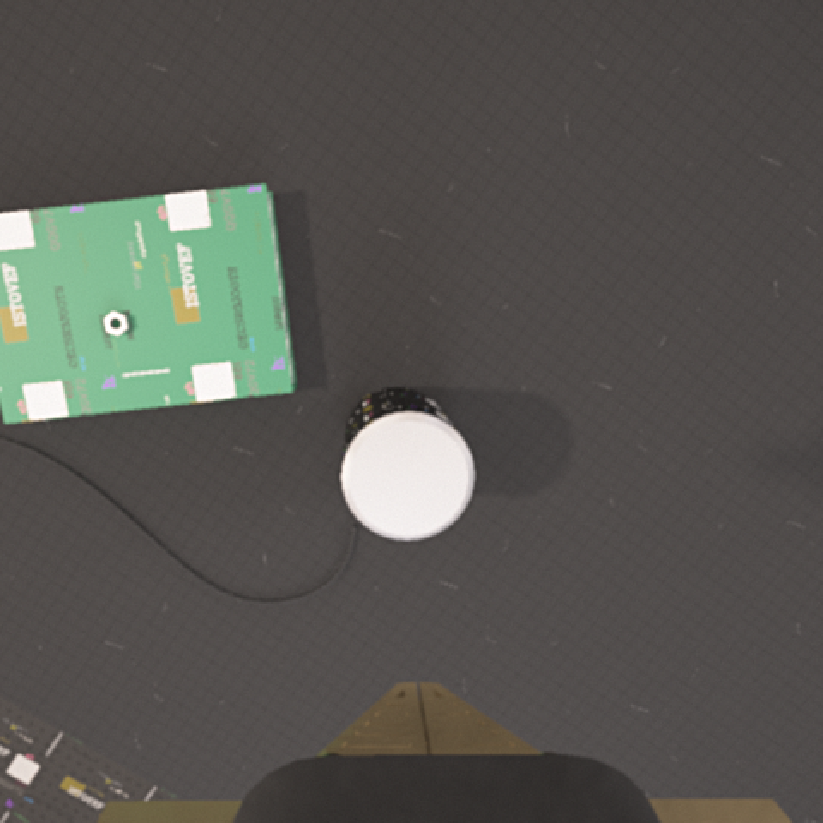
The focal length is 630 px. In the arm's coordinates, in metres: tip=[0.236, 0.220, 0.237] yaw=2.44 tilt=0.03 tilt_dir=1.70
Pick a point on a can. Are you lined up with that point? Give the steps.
Can: pixel (405, 465)
Going straight down, the gripper lands at: (381, 469)
Error right in the picture: about 0.014 m
Error up in the picture: about 0.002 m
Picture right, in the arm's axes = (cos(yaw), sin(yaw)) = (cos(2.44), sin(2.44)) = (-0.764, 0.645)
Picture up, in the arm's axes = (-sin(yaw), cos(yaw)) = (-0.645, -0.764)
Move = error right * picture right + error up * picture up = 0.014 * (-0.764, 0.645) + 0.002 * (-0.645, -0.764) = (-0.012, 0.008) m
Goal = tip + move = (0.236, 0.220) + (-0.012, 0.008) = (0.224, 0.228) m
Length of the move = sqrt((-0.012)^2 + 0.008^2) = 0.014 m
Lined up (within 0.02 m)? 0.014 < 0.02, so yes
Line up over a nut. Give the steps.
Nut: pixel (110, 323)
Going straight down, the gripper lands at: (381, 469)
Error right in the picture: about -0.171 m
Error up in the picture: about 0.080 m
Picture right, in the arm's axes = (cos(yaw), sin(yaw)) = (cos(2.44), sin(2.44)) = (-0.764, 0.645)
Picture up, in the arm's axes = (-sin(yaw), cos(yaw)) = (-0.645, -0.764)
Move = error right * picture right + error up * picture up = -0.171 * (-0.764, 0.645) + 0.080 * (-0.645, -0.764) = (0.079, -0.171) m
Goal = tip + move = (0.236, 0.220) + (0.079, -0.171) = (0.315, 0.049) m
Length of the move = sqrt(0.079^2 + (-0.171)^2) = 0.188 m
Lined up to begin with (within 0.02 m)? 0.188 >= 0.02, so no
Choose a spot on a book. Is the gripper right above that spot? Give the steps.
Book: pixel (143, 273)
Going straight down, the gripper lands at: (381, 469)
Error right in the picture: about -0.150 m
Error up in the picture: about 0.112 m
Picture right, in the arm's axes = (cos(yaw), sin(yaw)) = (cos(2.44), sin(2.44)) = (-0.764, 0.645)
Picture up, in the arm's axes = (-sin(yaw), cos(yaw)) = (-0.645, -0.764)
Move = error right * picture right + error up * picture up = -0.150 * (-0.764, 0.645) + 0.112 * (-0.645, -0.764) = (0.042, -0.182) m
Goal = tip + move = (0.236, 0.220) + (0.042, -0.182) = (0.278, 0.038) m
Length of the move = sqrt(0.042^2 + (-0.182)^2) = 0.187 m
Lined up (within 0.02 m)? 0.187 >= 0.02, so no
